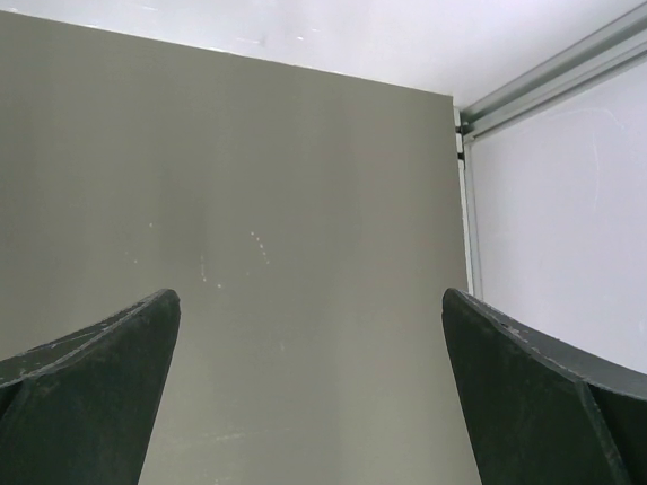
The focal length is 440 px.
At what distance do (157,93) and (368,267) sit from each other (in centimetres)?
22.4

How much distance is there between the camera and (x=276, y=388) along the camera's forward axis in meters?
0.34

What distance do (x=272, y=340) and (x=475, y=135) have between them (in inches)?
12.69

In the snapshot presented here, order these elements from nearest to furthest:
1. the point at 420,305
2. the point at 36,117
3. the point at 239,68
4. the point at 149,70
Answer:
1. the point at 36,117
2. the point at 149,70
3. the point at 239,68
4. the point at 420,305

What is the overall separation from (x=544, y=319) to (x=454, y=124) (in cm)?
21.3

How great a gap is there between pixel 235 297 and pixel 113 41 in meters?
0.22

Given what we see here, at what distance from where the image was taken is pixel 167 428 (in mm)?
310

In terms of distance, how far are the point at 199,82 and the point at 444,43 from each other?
206mm

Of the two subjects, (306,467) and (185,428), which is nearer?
(185,428)

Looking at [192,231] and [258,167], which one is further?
[258,167]

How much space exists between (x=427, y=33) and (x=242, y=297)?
0.26 m

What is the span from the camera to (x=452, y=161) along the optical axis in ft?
1.47

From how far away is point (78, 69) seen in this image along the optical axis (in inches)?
12.49

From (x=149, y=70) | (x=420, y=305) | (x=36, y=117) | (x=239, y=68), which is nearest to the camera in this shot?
(x=36, y=117)

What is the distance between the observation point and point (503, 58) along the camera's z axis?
1.298ft

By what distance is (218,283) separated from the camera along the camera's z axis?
0.34 meters

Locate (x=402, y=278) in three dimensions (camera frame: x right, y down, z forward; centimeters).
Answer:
(7.2, 3.2, 40.6)

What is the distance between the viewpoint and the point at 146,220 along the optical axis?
323mm

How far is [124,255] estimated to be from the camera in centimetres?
31.4

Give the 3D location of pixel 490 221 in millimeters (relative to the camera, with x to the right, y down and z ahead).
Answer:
(184, -23, 487)

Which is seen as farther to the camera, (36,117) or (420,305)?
(420,305)

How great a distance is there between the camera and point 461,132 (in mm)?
494

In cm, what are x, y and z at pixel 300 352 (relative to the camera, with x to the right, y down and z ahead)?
(-1.8, 8.8, 35.7)
